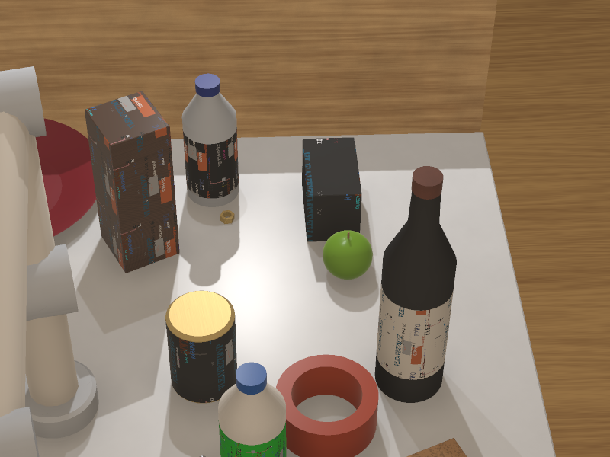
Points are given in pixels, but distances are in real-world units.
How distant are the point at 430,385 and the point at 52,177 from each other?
23.16 inches

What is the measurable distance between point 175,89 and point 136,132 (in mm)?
342

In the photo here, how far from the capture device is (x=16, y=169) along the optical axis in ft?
4.169

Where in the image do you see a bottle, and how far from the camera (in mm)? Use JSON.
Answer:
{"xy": [415, 298], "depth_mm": 1367}

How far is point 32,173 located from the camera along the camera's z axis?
1.312 m

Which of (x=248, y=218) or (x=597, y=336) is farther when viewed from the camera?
(x=597, y=336)

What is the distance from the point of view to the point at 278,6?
1.746 meters

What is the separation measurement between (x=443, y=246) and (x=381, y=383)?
21.2 cm

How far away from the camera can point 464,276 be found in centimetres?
162.4

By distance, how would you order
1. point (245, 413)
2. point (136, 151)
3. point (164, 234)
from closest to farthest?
point (245, 413), point (136, 151), point (164, 234)

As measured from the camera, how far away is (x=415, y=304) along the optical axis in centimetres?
137.3

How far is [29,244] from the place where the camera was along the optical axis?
1.310 metres

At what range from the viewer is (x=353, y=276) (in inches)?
62.78

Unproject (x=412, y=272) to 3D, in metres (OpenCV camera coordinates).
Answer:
(0.109, 0.044, 1.350)

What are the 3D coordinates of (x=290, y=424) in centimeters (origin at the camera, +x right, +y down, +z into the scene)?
(-1.5, 20.5, 140.2)

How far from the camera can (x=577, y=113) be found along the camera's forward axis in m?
3.316

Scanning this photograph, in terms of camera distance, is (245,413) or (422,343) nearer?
(245,413)

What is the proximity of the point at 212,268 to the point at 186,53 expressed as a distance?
32.8 cm
